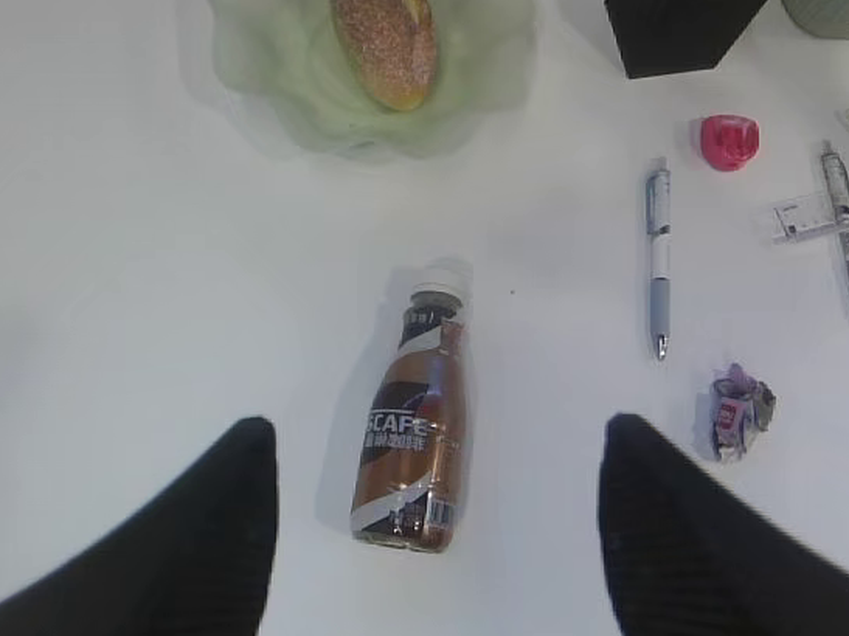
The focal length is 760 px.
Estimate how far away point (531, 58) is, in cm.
57.5
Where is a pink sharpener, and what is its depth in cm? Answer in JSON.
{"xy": [728, 138], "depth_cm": 54.8}
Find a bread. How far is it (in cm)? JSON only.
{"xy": [384, 24], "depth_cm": 49.8}
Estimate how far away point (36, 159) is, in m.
0.510
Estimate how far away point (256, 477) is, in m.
0.105
